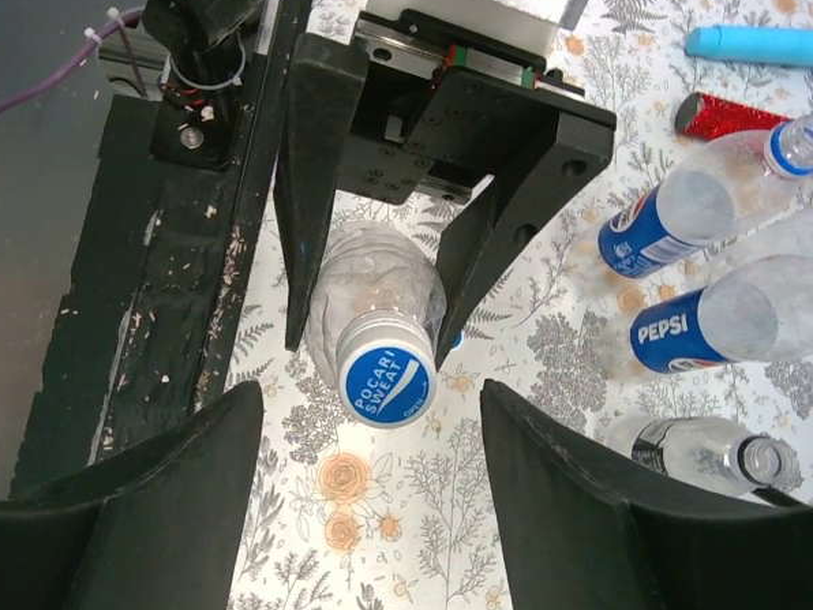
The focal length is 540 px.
**What's the distance between the gripper's fingertips and the bottle cap at pixel (x=386, y=371)?**
0.9 cm.

